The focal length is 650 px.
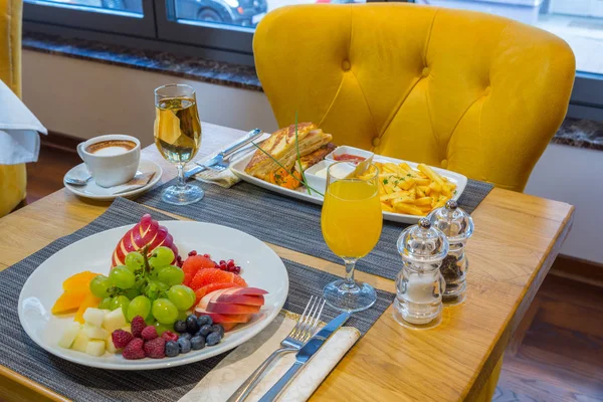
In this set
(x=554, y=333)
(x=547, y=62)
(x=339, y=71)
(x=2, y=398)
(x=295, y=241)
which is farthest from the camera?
(x=554, y=333)

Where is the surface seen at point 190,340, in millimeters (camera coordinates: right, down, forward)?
(-136, 171, 798)

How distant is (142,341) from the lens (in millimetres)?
784

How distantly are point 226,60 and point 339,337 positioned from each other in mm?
2162

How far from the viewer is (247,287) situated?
2.78 ft

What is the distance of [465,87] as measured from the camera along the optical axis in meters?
1.49

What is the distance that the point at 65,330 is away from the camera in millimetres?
799

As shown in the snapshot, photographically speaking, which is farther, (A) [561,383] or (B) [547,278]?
(B) [547,278]

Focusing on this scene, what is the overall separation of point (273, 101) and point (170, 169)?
46cm

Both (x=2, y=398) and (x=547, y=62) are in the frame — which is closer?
(x=2, y=398)

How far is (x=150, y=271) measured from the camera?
33.8 inches

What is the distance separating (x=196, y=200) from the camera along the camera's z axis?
3.97ft

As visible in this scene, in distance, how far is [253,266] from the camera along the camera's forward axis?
0.98 meters

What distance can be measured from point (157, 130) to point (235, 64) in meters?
1.66

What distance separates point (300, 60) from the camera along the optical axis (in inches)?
63.7

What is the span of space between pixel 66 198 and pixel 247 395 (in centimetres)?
65

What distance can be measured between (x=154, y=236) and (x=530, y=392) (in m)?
1.30

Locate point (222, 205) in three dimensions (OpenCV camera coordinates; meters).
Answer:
(-0.15, 0.01, 1.20)

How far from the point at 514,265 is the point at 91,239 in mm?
666

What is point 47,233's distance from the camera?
3.62 ft

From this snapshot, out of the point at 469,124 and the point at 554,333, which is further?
the point at 554,333

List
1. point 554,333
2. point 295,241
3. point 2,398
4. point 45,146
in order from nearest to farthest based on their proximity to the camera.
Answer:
point 2,398 → point 295,241 → point 554,333 → point 45,146

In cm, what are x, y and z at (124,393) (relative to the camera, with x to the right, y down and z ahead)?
(-21, 23, 76)
